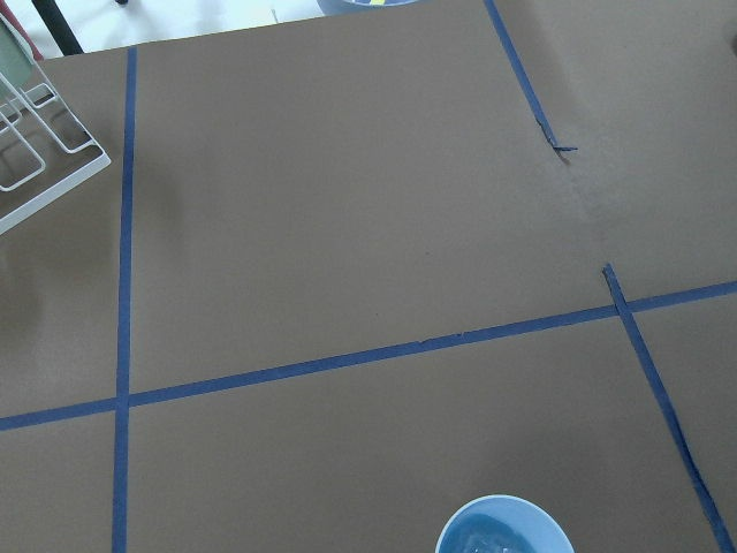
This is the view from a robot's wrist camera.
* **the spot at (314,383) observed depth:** 0.412 metres
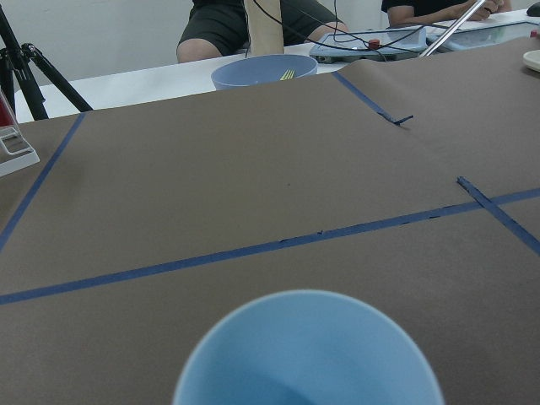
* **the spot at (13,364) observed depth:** 0.235 metres
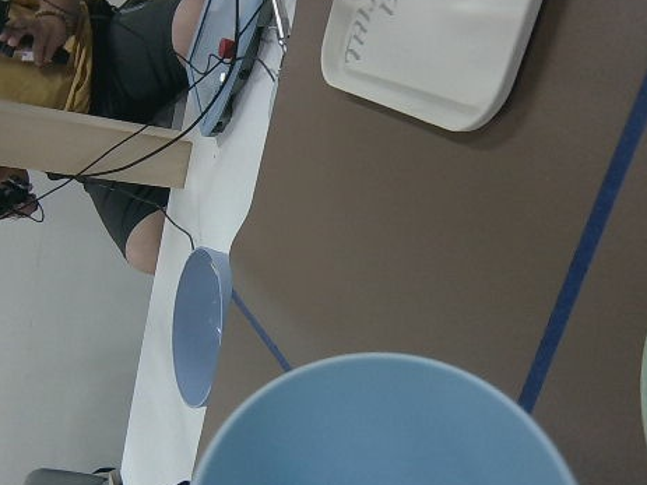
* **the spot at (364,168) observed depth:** 0.470 metres
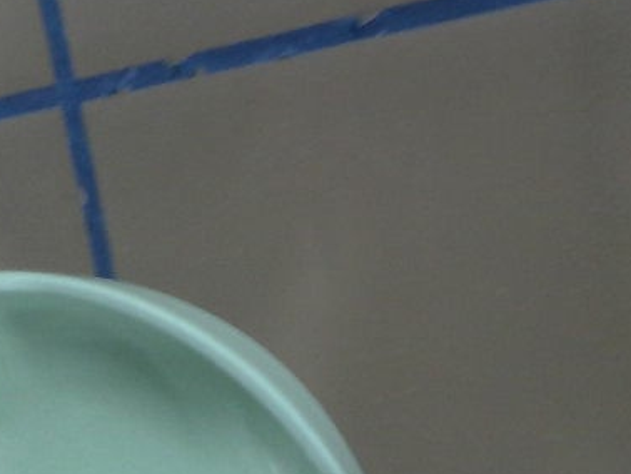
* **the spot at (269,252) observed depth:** 0.313 metres
